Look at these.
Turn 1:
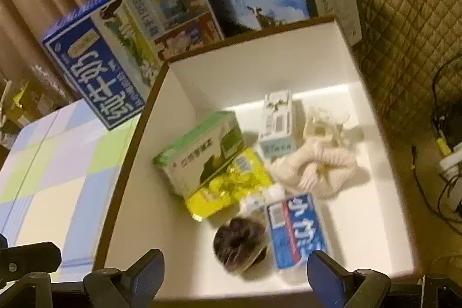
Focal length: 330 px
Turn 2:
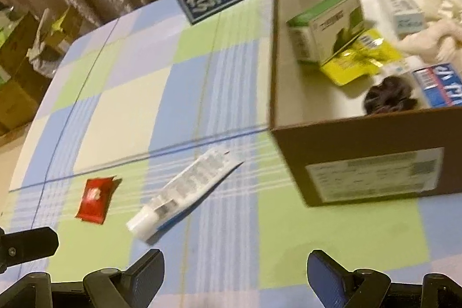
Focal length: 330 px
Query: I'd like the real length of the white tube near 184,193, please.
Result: 0.140 m, roughly.
